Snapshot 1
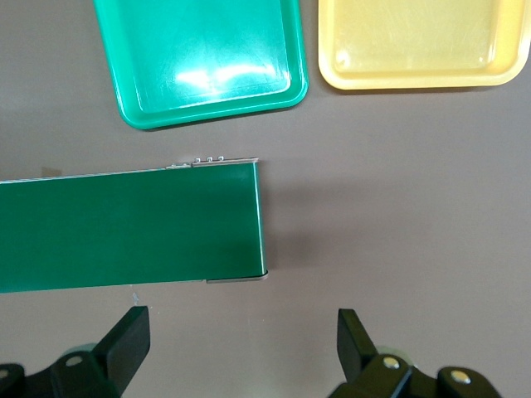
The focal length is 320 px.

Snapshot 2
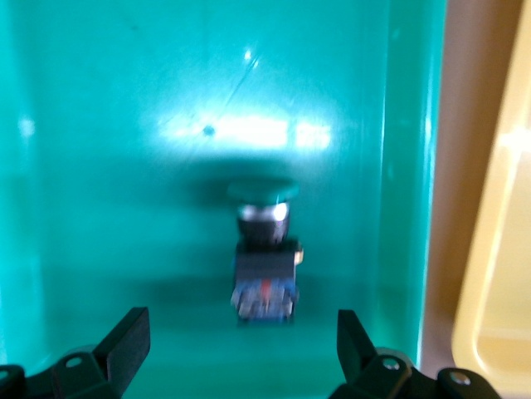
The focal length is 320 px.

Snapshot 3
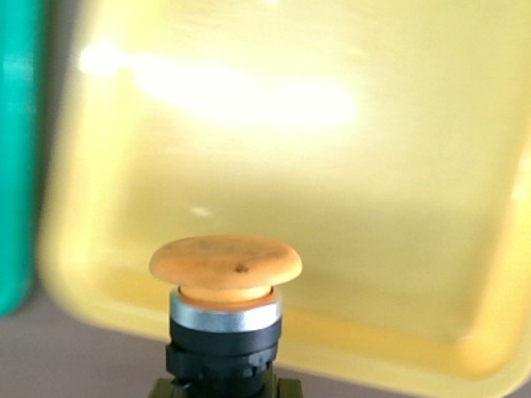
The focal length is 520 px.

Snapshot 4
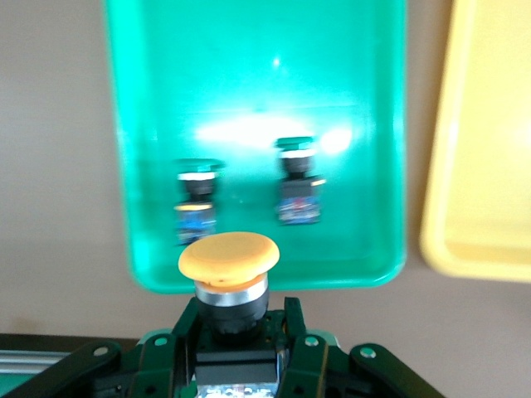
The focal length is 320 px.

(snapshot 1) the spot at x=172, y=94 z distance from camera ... 17.3 in.
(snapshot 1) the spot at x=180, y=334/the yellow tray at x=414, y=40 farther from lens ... The spot at x=180, y=334.
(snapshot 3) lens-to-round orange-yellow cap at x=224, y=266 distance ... 5.2 in.
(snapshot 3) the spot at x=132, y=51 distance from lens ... 10.3 in.
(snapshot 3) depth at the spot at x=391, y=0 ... 10.8 in.
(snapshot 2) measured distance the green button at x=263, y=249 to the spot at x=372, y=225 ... 2.9 in.
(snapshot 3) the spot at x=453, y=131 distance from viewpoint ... 11.1 in.
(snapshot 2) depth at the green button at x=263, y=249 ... 7.0 in.
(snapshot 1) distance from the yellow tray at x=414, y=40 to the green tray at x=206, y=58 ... 11.0 in.
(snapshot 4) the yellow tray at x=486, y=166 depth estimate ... 11.8 in.
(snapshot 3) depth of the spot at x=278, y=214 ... 11.3 in.
